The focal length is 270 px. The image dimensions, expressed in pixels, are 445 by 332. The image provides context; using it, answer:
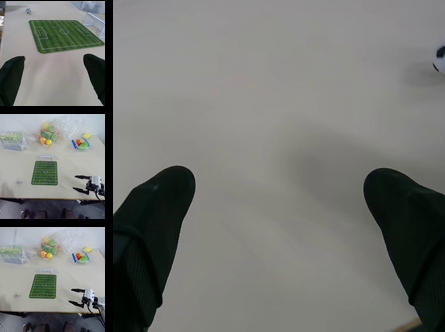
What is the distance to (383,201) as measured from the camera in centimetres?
9.3

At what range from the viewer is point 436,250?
0.068m

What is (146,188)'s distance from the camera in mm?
74

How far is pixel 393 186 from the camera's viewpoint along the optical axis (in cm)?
8.9

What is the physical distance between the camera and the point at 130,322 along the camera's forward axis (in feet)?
0.200

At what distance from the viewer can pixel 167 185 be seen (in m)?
0.080

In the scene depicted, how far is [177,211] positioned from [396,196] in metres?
0.068

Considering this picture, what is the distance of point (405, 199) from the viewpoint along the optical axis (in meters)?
0.080

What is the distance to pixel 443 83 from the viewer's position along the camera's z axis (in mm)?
168

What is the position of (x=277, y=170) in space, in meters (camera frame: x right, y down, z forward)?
(-0.001, 0.003, 0.165)

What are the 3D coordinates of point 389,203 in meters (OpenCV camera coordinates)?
(0.035, 0.012, 0.089)

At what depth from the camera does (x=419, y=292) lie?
0.240 ft

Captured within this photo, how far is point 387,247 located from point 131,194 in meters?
0.079

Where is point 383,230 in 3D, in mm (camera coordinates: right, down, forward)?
(34, 21, 92)
